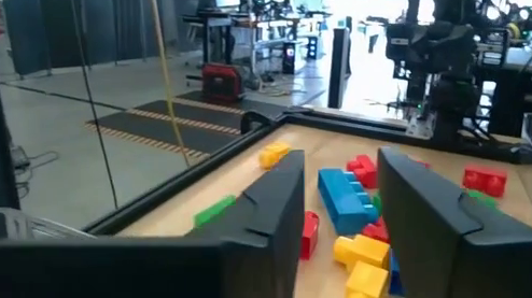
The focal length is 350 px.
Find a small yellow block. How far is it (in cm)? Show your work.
Location: (367, 280)
Endpoints: (347, 280), (387, 280)
Size in the image = 387 - 347 = 40 px
Real size ≈ 3.8 cm
Depth = focal length * real size / size in the image = 350 * 3.8 / 40 = 33.2 cm
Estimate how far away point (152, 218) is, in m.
0.46
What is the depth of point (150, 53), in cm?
556.0
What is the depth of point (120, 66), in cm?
529.5
